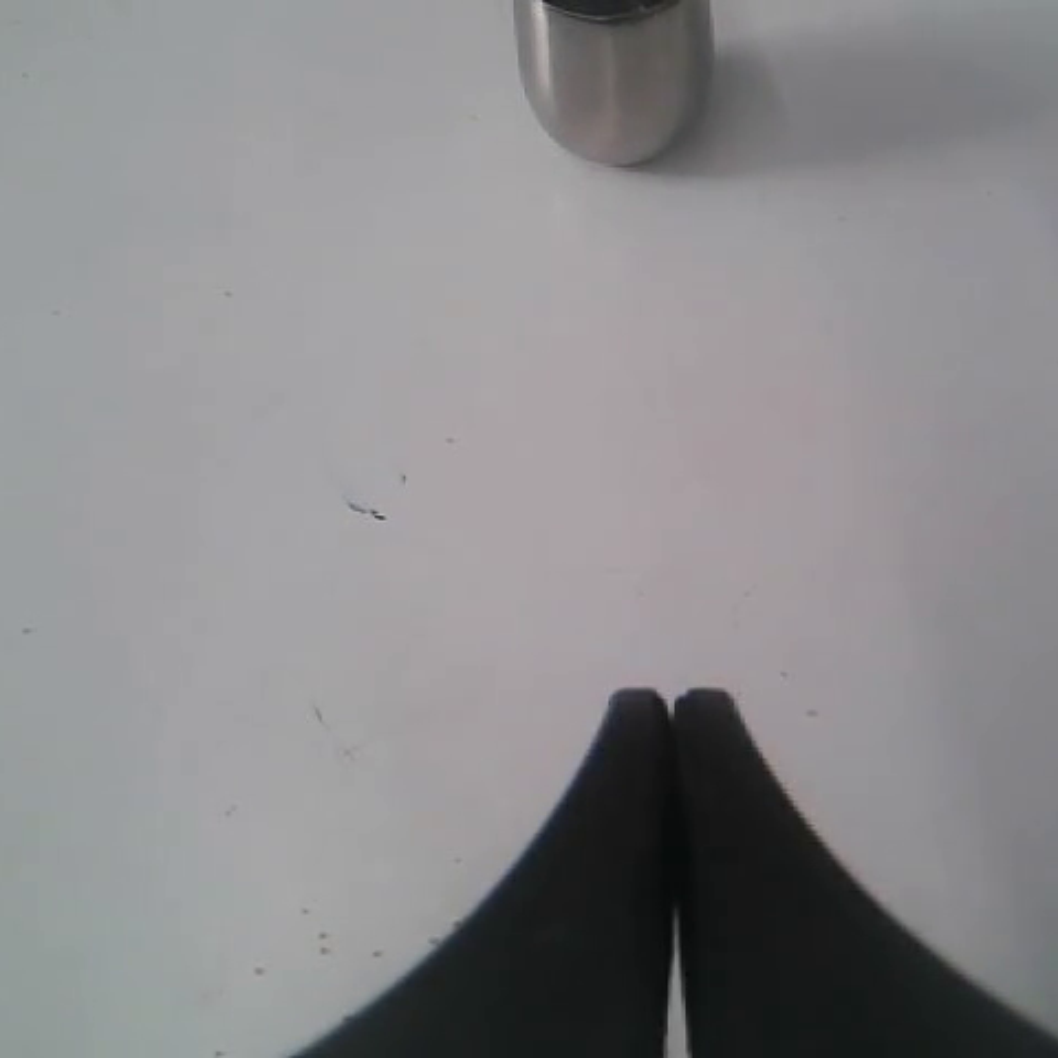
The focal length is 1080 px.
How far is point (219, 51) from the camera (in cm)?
46.8
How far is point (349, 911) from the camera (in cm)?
30.7
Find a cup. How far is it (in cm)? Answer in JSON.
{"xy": [616, 73], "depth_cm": 38.3}
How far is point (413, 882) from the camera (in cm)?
31.0
